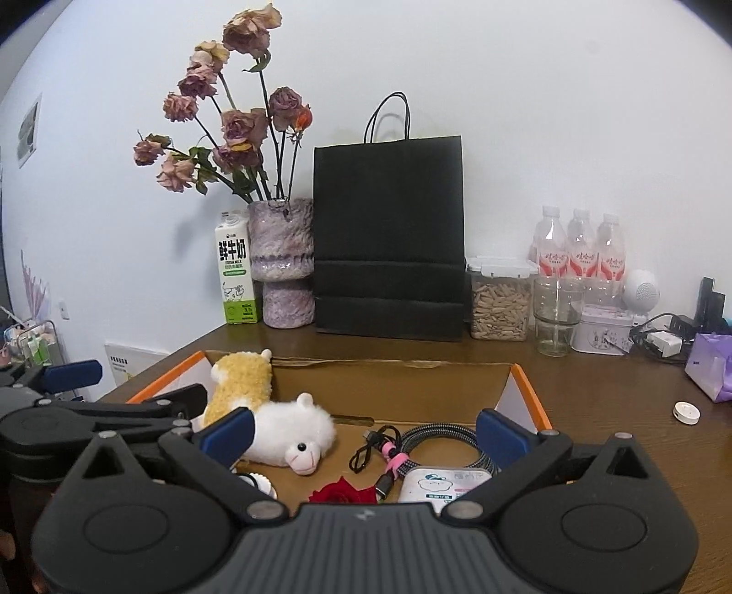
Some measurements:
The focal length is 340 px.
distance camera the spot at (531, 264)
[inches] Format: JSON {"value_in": 20.1}
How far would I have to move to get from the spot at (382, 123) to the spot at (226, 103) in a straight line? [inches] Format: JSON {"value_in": 15.4}
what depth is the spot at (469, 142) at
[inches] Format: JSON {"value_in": 21.0}
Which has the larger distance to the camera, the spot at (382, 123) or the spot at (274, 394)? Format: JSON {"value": "spot at (382, 123)"}
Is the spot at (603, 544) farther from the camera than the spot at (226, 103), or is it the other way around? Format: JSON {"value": "spot at (226, 103)"}
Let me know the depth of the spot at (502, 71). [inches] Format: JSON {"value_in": 18.2}
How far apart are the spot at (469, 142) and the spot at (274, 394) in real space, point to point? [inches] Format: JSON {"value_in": 21.0}
